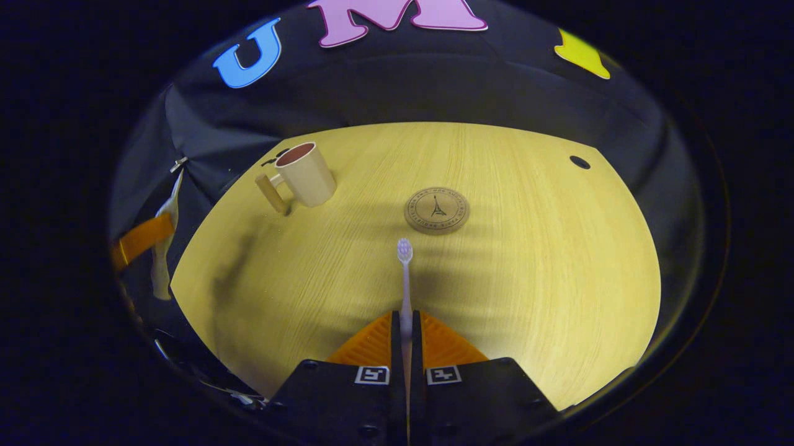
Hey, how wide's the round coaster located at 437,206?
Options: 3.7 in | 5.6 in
3.7 in
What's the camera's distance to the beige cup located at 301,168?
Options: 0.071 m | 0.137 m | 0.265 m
0.265 m
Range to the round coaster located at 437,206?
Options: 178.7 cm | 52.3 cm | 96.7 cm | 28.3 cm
28.3 cm
